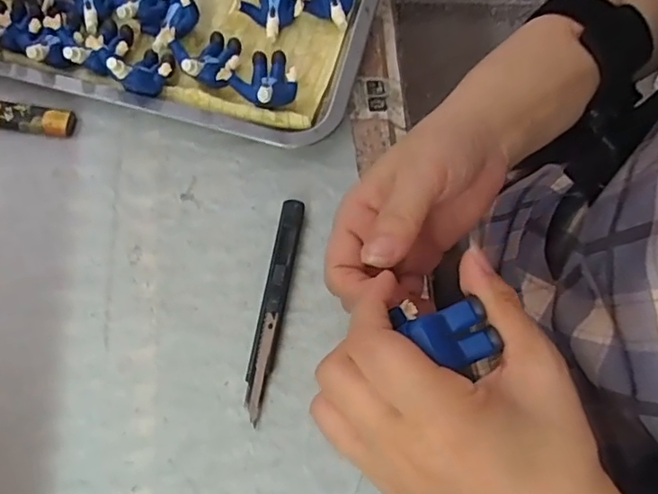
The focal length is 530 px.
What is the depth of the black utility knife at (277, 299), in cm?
33.4
